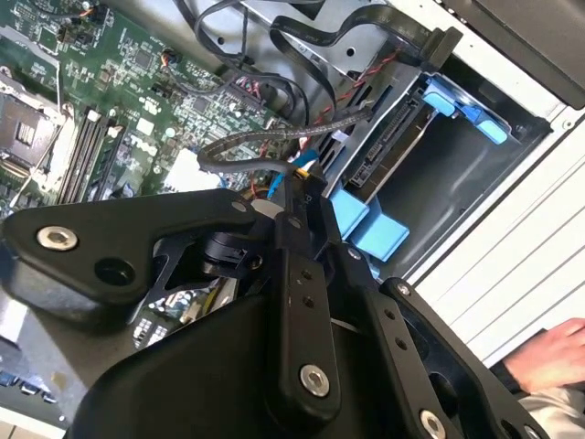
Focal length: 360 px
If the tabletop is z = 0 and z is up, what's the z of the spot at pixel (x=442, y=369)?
Its height is 0.263 m.
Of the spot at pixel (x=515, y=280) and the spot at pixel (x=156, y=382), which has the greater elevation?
It's the spot at pixel (x=156, y=382).
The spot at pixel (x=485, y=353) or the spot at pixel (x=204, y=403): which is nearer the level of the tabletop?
It's the spot at pixel (x=485, y=353).
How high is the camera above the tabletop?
The camera is at 0.330 m.
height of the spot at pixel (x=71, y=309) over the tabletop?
Its height is 0.283 m.
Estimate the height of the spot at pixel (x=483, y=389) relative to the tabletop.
It's 0.273 m up.
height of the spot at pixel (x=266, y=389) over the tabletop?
Its height is 0.287 m.
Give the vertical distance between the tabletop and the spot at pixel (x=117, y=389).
It's 0.295 m up.
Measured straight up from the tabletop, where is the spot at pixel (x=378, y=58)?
It's 0.083 m up.
